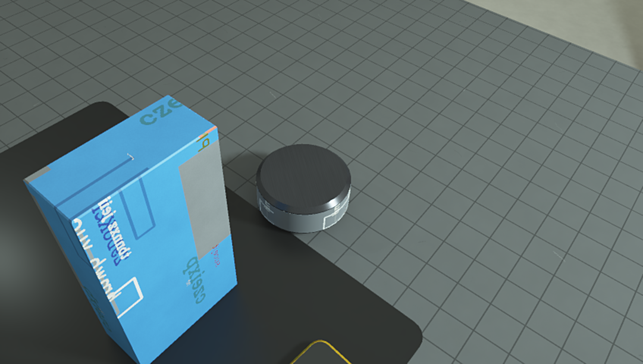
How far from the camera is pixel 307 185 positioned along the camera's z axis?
1.507ft

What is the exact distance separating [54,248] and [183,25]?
0.354 metres

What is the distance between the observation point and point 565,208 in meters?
0.503

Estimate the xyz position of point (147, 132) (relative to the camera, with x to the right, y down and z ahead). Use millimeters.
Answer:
(-98, -28, 296)

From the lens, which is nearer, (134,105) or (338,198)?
(338,198)

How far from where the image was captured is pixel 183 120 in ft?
0.998

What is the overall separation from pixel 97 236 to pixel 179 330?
0.147m

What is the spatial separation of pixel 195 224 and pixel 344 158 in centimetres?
22.8

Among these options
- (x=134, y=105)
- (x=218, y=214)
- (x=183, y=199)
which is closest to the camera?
(x=183, y=199)

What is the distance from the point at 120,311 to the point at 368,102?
367 mm

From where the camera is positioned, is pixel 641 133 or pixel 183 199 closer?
pixel 183 199

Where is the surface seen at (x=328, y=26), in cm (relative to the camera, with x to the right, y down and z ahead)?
(1.0, -20.5, 69.7)

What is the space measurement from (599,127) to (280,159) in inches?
14.39

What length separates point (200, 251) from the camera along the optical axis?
0.358m

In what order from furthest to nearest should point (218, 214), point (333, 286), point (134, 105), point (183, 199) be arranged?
point (134, 105), point (333, 286), point (218, 214), point (183, 199)

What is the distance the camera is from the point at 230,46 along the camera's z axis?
65.5cm

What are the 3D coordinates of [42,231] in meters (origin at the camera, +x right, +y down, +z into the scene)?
(-0.240, 0.043, 0.455)

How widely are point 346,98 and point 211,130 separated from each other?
0.318m

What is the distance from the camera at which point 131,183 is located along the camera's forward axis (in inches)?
10.66

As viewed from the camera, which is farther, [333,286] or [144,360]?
[333,286]

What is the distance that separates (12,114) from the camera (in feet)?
1.812

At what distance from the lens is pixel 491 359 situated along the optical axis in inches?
15.69

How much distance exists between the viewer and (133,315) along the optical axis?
0.333 metres
